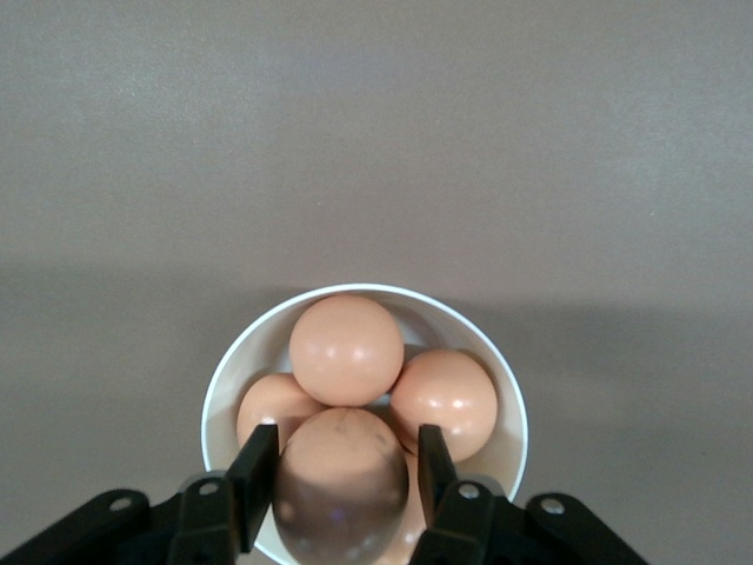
Using the wrist camera's axes, express the position of the egg seen at (346, 340) relative to the bowl seen at (430, 324) as left/right, up/down and forward/back distances. Give it in millimetres. Answer: left 32 mm, then down 2 mm, then back 42 mm
Given a maximum jaw aperture of 20 mm, is the egg narrow enough to be grasped between the jaws? Answer: no
